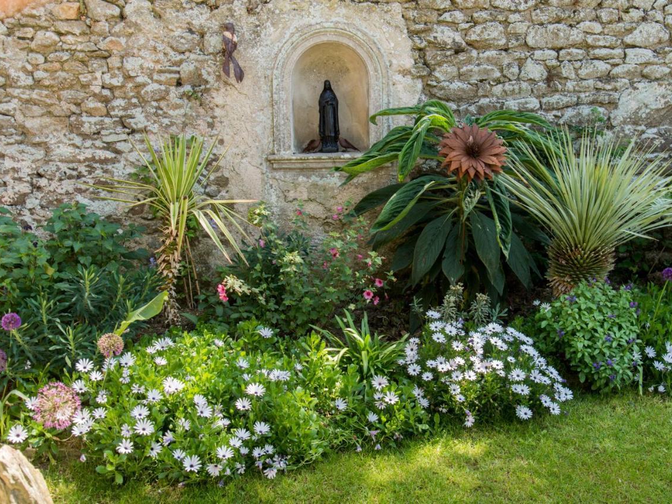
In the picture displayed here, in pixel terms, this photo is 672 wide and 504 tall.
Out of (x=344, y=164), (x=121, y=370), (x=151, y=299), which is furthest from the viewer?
(x=344, y=164)

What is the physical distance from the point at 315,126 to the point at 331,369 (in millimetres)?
2374

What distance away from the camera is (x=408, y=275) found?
3920mm

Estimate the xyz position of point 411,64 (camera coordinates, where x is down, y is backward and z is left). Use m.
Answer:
(-1.37, -3.96, -0.55)

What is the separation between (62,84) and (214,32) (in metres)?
1.15

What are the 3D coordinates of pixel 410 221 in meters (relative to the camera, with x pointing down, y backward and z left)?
(-0.20, -3.47, -0.48)

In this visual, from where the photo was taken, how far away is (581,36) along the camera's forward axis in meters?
3.94

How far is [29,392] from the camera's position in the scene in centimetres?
260

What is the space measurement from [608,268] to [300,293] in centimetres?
186

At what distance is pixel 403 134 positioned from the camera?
3.56 meters

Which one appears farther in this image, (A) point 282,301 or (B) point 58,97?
(B) point 58,97

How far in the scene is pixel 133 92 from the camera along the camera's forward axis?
3984mm

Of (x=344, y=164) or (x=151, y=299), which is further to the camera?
(x=344, y=164)

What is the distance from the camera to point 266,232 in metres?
3.60

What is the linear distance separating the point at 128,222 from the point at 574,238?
10.1 ft

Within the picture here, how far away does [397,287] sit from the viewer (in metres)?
3.85

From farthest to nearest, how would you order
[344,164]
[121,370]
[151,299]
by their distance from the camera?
1. [344,164]
2. [151,299]
3. [121,370]

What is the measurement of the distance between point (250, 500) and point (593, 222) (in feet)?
7.86

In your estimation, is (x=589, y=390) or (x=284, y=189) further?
(x=284, y=189)

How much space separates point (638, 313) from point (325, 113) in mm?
2521

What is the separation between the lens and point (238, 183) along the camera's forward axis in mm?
4026

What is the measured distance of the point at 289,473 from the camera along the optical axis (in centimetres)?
231

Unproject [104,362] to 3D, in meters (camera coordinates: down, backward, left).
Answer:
(0.53, -2.68, 1.13)
